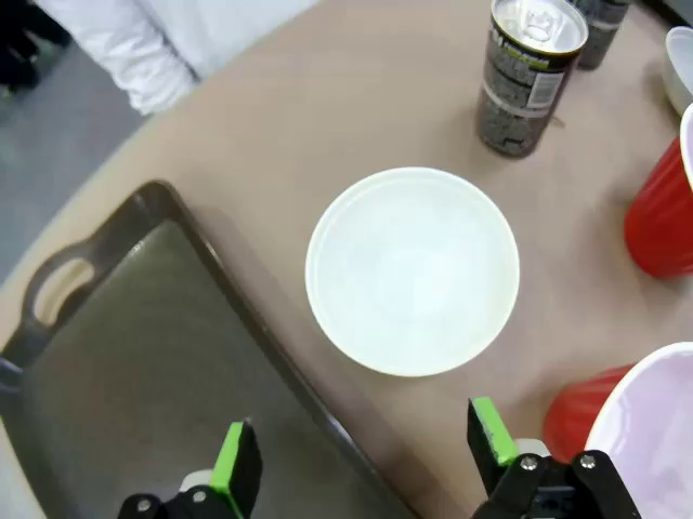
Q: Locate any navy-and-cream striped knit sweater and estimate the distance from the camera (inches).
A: not found
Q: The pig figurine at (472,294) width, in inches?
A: not in the image
